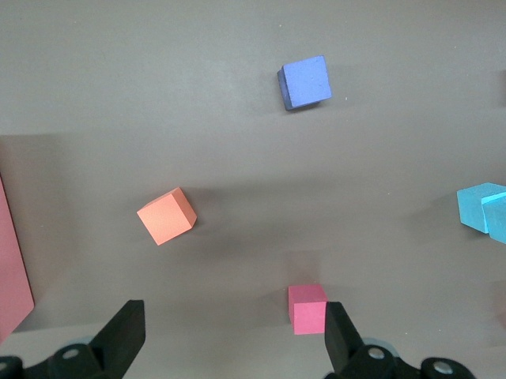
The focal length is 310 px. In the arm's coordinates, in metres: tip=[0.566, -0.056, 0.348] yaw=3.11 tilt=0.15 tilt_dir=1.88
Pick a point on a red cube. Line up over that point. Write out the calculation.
Red cube: at (307, 307)
Where the gripper would land: (238, 181)
Gap right in the picture ≈ 0.106 m
Gap up in the picture ≈ -0.203 m
Picture right, in the arm's axes = (cos(yaw), sin(yaw)) = (cos(3.11), sin(3.11)) = (-1.000, 0.032)
Picture up, in the arm's axes = (-sin(yaw), cos(yaw)) = (-0.032, -1.000)
Move = gap right × picture right + gap up × picture up = 0.106 × (-1.000, 0.032) + (-0.203) × (-0.032, -1.000) = (-0.100, 0.206) m
Goal = tip + move = (0.566, -0.056) + (-0.100, 0.206) = (0.466, 0.150) m
Distance to move = √((-0.100)² + 0.206²) = 0.229 m
Lined up before the move (within 0.02 m)? 0.229 ≥ 0.02, so no
